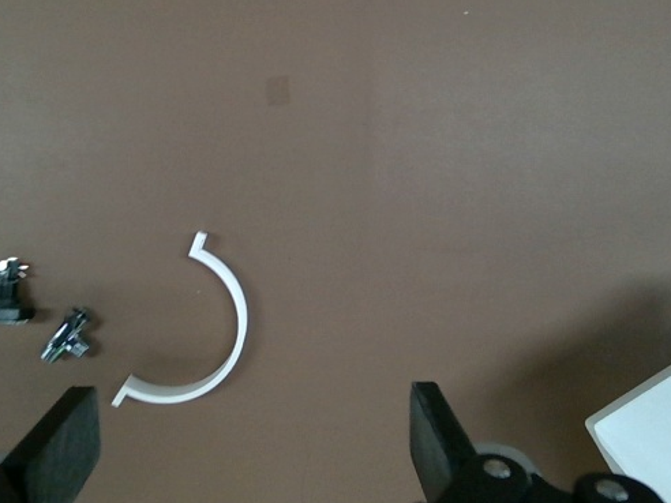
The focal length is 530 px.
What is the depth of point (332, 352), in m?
0.551
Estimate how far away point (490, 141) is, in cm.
55.4
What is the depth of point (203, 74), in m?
0.543
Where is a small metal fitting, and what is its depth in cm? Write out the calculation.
Pixel: (66, 340)
Endpoints: (58, 330), (86, 349)
Span in pixels = √((86 - 58)² + (349 - 330)²) = 34 px
True span ≈ 3.4 cm
Distance from the camera = focal length × true span / span in pixels = 530 × 3.4 / 34 = 53.0 cm
